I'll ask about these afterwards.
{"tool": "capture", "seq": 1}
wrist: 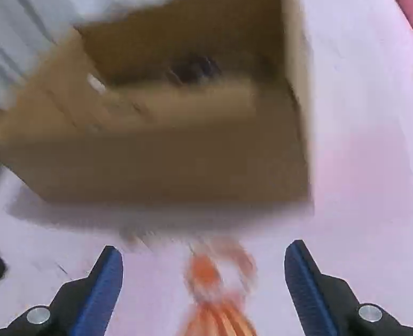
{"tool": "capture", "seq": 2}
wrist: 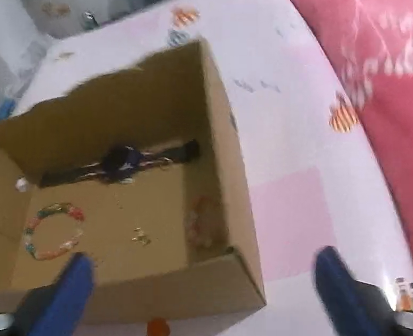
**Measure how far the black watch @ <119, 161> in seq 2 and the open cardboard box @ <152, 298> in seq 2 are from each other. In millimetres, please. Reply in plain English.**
From the black watch @ <119, 161> in seq 2 to the open cardboard box @ <152, 298> in seq 2 it is 203 mm.

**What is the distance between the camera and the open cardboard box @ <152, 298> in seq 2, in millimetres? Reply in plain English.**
The distance between the lens and the open cardboard box @ <152, 298> in seq 2 is 195 mm.

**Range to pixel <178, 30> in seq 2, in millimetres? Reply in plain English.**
From the look of it, pixel <178, 30> in seq 2 is 566 mm from the camera.

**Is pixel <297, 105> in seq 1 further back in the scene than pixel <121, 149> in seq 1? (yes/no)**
no

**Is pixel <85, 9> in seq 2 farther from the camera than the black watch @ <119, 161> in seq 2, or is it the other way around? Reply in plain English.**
Measured from the camera, the farther of pixel <85, 9> in seq 2 and the black watch @ <119, 161> in seq 2 is pixel <85, 9> in seq 2.

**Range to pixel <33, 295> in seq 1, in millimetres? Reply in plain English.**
The distance between the lens and pixel <33, 295> in seq 1 is 276 mm.

